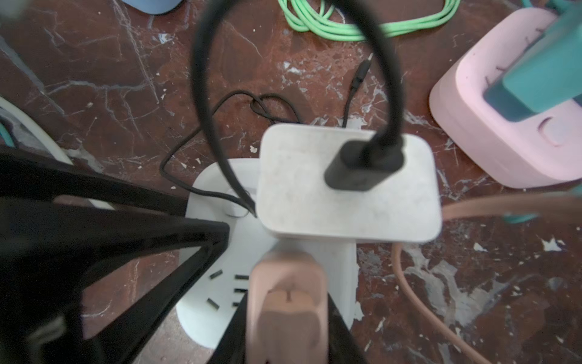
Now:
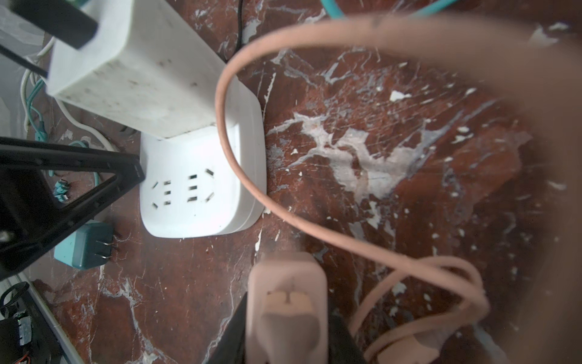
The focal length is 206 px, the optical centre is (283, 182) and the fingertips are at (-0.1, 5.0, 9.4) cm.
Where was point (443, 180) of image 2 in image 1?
[505, 321]
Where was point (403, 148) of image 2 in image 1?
[481, 290]
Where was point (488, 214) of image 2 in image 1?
[529, 352]
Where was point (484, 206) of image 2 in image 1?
[526, 345]
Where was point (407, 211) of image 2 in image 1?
[482, 341]
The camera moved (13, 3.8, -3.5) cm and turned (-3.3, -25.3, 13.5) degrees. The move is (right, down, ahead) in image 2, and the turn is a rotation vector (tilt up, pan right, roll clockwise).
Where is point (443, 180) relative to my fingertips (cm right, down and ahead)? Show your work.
In image 1: (505, 321)
Lens distortion: small
With the camera's turn undone = (505, 321) rotated by (3.3, 25.3, -13.5) degrees = (992, 331)
Shift in x = 992 - 443 = 549 px
Pixels from centre = 992 - 283 = 709 px
Depth = (focal length · move right - pixels from centre · move ahead) / shift = (206 · 13 - 709 · (-3.5)) / 549 = (2678 - (-2481.5)) / 549 = 5159.5 / 549 = 9.4 cm
Right of the camera = (x - centre x) · depth / focal length = (443 - 283) · 9.4 / 206 = 7.3 cm
Down from the camera = (y - centre y) · depth / focal length = (180 - 182) · 9.4 / 206 = -0.1 cm
From the fingertips = (right, down, depth) - fingertips = (7.3, -0.1, 9.4) - (-0.1, 5.0, 9.4) = (7.4, -5.1, 0.0) cm
Between the fingers? no
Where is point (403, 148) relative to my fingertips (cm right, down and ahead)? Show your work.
In image 1: (481, 290)
Lens distortion: small
With the camera's turn undone = (481, 290) rotated by (3.3, 25.3, -13.5) degrees = (863, 265)
Shift in x = 863 - 403 = 460 px
Pixels from centre = 863 - 283 = 580 px
Depth = (focal length · move right - pixels from centre · move ahead) / shift = (206 · 13 - 580 · (-3.5)) / 460 = (2678 - (-2030)) / 460 = 4708 / 460 = 10.2 cm
Right of the camera = (x - centre x) · depth / focal length = (403 - 283) · 10.2 / 206 = 5.9 cm
Down from the camera = (y - centre y) · depth / focal length = (148 - 182) · 10.2 / 206 = -1.7 cm
From the fingertips = (right, down, depth) - fingertips = (5.9, -1.7, 10.2) - (-0.1, 5.0, 9.4) = (6.0, -6.7, 0.8) cm
Between the fingers? no
